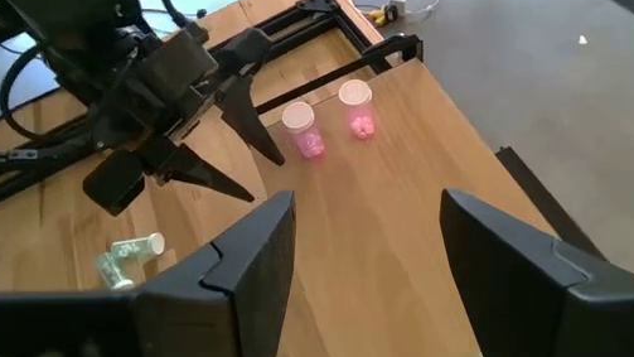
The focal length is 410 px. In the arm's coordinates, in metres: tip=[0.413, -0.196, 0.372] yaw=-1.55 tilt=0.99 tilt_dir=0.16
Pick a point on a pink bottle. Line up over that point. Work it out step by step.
Pink bottle: pixel (298, 114)
Spot straight below the gripper: (412, 342)
Error right in the image ≈ -0.077 m
Error up in the image ≈ 0.172 m
Image right, in the arm's axes = (cos(yaw), sin(yaw)) = (cos(-1.55), sin(-1.55)) = (0.021, -1.000)
Image up, in the arm's axes = (-sin(yaw), cos(yaw)) = (1.000, 0.021)
Move = error right · image right + error up · image up = -0.077 · (0.021, -1.000) + 0.172 · (1.000, 0.021) = (0.170, 0.081) m
Goal = tip + move = (0.413, -0.196) + (0.170, 0.081) = (0.583, -0.115) m
Length of the move = √(0.170² + 0.081²) = 0.188 m
Lined up already (within 0.02 m)? 0.188 ≥ 0.02, so no
